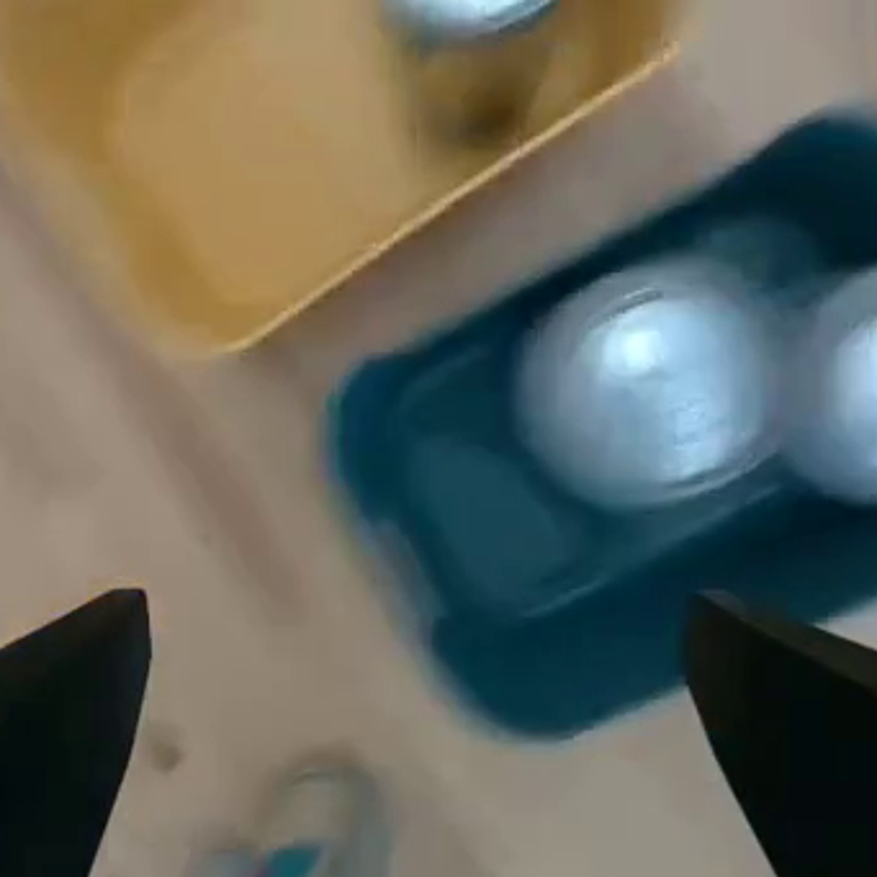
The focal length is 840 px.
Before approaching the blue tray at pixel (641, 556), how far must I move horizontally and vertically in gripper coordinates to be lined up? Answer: 11.3 cm to the right and 9.6 cm down
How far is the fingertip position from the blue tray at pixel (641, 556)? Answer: 25.5 cm
